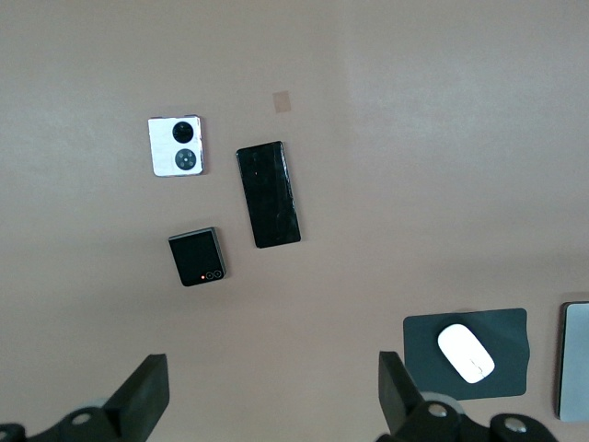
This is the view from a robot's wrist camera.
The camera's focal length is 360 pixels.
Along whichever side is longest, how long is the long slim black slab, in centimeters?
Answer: 15.6
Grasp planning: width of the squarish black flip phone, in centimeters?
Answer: 7.4
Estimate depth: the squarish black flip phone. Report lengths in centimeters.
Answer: 55.8
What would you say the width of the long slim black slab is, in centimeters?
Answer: 7.1
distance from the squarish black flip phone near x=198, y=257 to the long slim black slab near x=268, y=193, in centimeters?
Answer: 14.8
